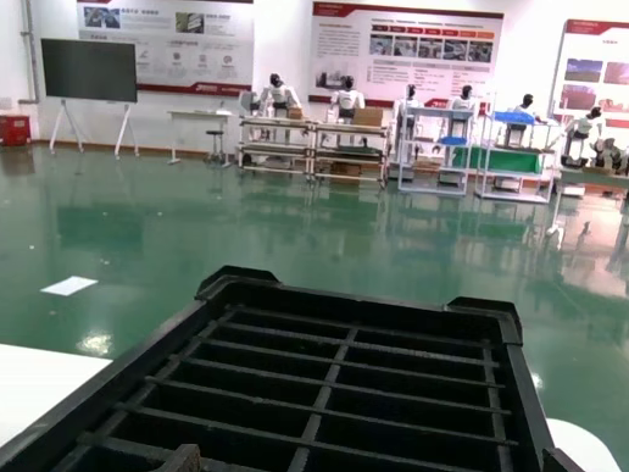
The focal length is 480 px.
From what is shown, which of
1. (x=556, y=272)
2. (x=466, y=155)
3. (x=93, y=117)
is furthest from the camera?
(x=93, y=117)

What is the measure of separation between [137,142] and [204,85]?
1.215 m

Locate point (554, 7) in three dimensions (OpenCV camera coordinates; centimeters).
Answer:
(292.3, -278.6, 573.2)

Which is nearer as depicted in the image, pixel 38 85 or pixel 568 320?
pixel 568 320

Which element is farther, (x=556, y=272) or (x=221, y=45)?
(x=221, y=45)

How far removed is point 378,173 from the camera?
591.4 centimetres

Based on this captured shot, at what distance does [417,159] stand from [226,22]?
3027mm

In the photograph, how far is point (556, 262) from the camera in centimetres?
358.7

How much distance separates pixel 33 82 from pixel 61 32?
795mm

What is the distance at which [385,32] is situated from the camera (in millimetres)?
6084

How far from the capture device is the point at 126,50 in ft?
20.197

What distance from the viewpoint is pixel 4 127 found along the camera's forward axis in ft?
20.957

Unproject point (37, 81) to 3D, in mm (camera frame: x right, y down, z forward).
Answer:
(-3722, -2078, 6664)

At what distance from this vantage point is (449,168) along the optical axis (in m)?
5.733

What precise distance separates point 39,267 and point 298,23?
183.50 inches

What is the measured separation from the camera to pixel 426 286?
294.3 cm

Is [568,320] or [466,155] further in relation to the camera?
[466,155]

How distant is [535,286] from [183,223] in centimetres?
273.4

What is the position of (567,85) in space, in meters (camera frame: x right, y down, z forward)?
(3.143, -1.867, 5.806)

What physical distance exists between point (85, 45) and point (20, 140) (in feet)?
5.424

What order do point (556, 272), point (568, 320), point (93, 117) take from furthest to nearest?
1. point (93, 117)
2. point (556, 272)
3. point (568, 320)

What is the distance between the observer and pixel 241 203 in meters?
4.792

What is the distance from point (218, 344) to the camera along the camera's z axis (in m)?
0.465
